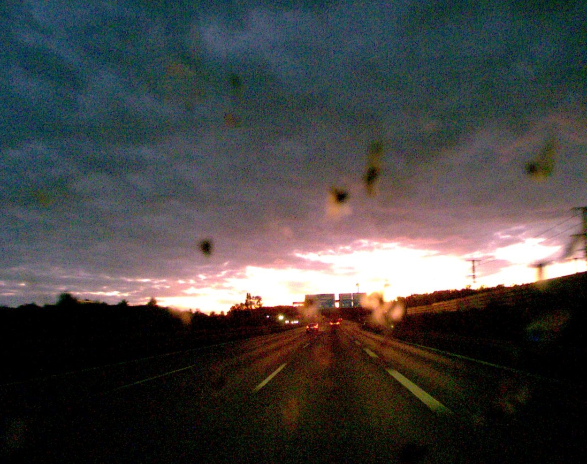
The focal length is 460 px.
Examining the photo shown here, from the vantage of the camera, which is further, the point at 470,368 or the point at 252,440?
the point at 470,368

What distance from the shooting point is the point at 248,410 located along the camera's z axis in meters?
7.64

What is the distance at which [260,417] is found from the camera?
694 centimetres

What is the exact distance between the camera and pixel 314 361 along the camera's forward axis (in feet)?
57.1

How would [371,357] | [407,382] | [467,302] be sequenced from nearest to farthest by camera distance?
[407,382]
[371,357]
[467,302]

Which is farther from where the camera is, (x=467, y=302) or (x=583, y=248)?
(x=467, y=302)

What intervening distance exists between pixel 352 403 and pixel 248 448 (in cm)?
335

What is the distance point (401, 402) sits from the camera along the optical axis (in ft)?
26.0

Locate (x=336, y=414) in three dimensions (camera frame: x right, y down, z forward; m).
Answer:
(0.70, 2.91, 6.97)

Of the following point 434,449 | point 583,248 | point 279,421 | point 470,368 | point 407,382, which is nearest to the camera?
point 434,449

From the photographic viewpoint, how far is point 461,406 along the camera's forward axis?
7.36 meters

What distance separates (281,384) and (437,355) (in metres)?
10.5

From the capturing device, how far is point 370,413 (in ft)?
22.8

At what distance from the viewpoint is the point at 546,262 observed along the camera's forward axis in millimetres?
14207

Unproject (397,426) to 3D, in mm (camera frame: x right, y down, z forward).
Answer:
(1492, 2729, 6074)

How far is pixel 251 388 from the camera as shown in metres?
10.3

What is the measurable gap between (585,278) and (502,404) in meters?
35.8

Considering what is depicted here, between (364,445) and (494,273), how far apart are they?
1290cm

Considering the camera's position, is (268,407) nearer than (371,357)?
Yes

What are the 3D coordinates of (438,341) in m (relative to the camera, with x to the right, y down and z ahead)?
(8.82, 6.45, 26.33)

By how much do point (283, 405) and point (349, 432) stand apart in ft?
8.20

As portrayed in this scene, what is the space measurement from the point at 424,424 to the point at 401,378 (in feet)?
17.8

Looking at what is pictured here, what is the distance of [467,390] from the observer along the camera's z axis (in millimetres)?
9146
